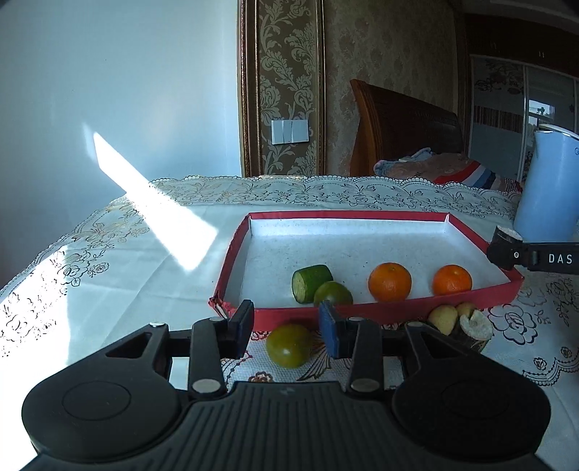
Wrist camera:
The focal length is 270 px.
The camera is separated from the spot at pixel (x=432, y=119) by 164.2 centimetres.
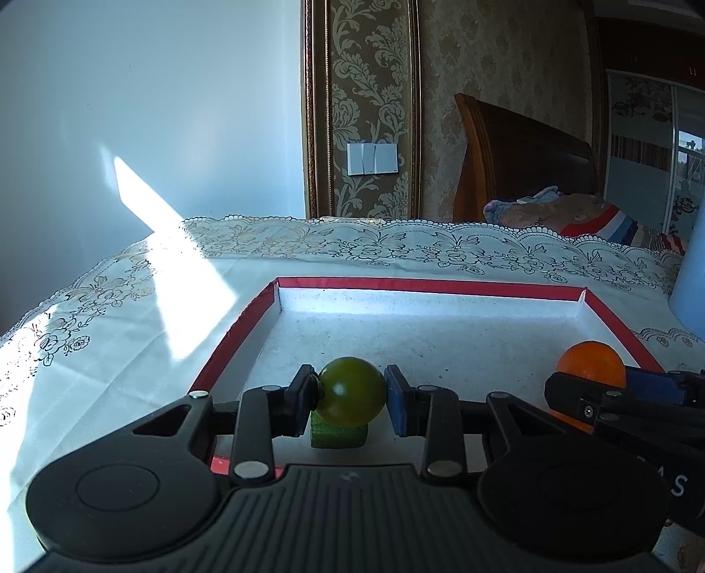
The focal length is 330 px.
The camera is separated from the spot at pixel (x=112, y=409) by 18.3 centimetres.
